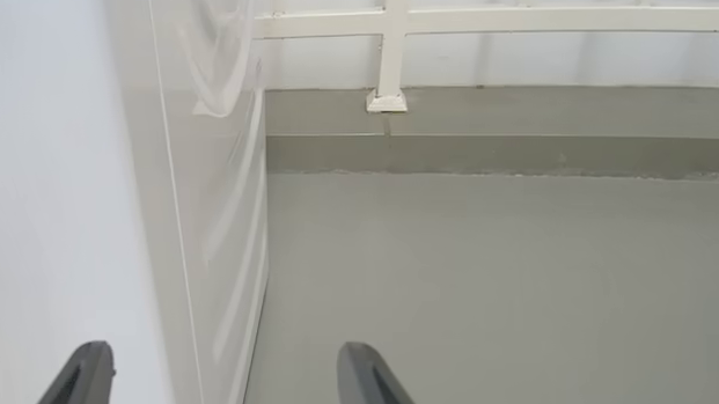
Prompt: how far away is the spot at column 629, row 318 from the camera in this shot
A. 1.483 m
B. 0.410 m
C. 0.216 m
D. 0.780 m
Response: D.

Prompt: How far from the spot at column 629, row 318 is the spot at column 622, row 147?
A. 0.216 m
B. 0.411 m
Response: B.

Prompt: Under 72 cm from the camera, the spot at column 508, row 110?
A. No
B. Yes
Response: A.

